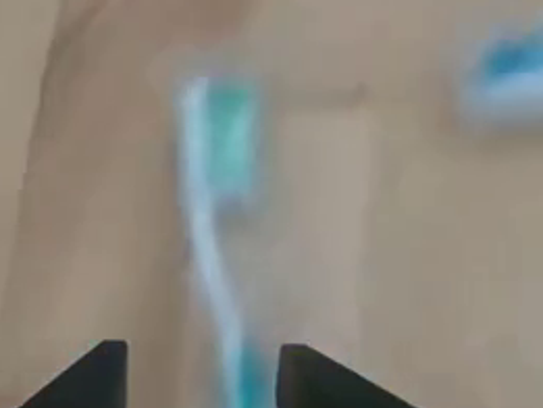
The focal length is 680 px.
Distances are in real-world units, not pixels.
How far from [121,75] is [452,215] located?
0.097 metres

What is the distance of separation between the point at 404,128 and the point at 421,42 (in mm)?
26

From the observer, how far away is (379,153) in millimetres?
178

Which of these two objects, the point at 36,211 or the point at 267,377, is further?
the point at 36,211

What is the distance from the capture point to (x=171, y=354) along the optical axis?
159 millimetres

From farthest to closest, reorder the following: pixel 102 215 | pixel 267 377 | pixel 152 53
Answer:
pixel 152 53 > pixel 102 215 > pixel 267 377

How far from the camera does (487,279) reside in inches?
6.40

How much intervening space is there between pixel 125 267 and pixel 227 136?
0.043 m

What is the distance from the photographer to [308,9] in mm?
197

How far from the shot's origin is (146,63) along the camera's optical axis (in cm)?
19.4

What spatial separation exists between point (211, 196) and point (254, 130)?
23 millimetres

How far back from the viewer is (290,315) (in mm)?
161

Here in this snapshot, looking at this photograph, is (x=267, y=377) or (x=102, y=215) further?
(x=102, y=215)

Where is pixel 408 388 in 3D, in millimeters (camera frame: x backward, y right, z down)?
(-153, 30, 41)

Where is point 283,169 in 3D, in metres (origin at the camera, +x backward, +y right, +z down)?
(-0.177, 0.002, -0.009)

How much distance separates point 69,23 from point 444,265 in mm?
128

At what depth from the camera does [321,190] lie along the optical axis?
17.4cm

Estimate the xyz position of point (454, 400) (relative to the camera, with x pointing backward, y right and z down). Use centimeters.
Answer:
(-15.2, 3.9, 4.3)

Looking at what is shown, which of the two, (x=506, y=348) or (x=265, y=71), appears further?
(x=265, y=71)

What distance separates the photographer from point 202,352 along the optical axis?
0.159m

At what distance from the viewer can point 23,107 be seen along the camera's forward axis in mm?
191

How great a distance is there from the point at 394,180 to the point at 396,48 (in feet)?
0.126

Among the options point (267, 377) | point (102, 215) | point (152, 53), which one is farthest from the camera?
point (152, 53)
